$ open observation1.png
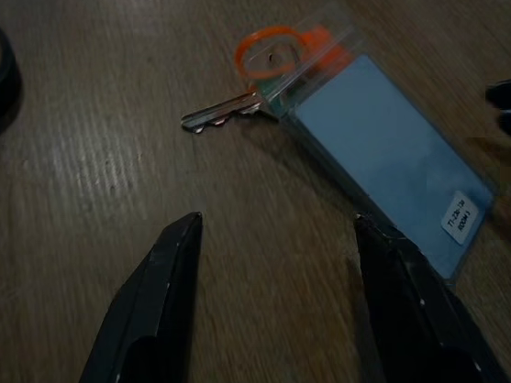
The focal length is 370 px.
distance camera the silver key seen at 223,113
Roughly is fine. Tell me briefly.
14 cm, roughly.
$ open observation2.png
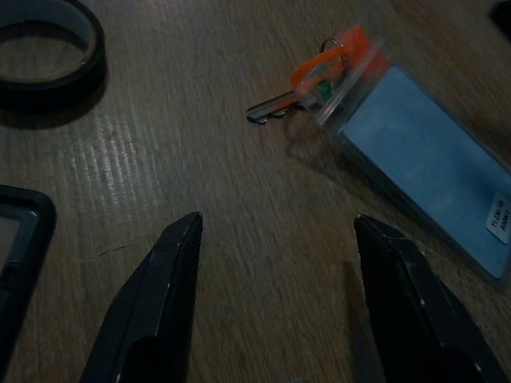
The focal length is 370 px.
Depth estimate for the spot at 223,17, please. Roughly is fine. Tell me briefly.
Maybe 16 cm.
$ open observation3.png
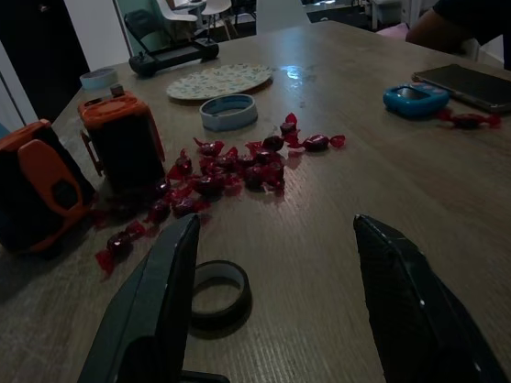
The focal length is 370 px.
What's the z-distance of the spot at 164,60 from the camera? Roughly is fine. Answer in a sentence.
I'd estimate 81 cm.
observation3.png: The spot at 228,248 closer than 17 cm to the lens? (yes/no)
No
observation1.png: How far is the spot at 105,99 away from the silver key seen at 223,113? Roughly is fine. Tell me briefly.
About 4 cm.
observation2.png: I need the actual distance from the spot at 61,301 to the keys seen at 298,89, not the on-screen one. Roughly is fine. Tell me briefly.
Close to 11 cm.
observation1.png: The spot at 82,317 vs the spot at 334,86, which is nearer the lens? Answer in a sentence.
The spot at 82,317 sits closer.
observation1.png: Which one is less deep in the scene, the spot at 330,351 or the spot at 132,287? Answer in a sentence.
That's the spot at 132,287.
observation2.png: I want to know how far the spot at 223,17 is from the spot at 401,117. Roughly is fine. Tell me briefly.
Approximately 9 cm.
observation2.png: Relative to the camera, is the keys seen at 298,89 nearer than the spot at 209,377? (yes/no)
No
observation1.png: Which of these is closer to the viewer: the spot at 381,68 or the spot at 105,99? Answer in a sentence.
The spot at 105,99 is nearer.
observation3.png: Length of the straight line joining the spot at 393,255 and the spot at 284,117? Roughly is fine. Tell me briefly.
Around 42 cm.
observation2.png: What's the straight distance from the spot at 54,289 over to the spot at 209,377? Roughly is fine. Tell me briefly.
approx 5 cm
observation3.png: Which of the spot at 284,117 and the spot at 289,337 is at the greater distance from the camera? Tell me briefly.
The spot at 284,117.
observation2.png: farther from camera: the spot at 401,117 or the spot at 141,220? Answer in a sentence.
That's the spot at 401,117.
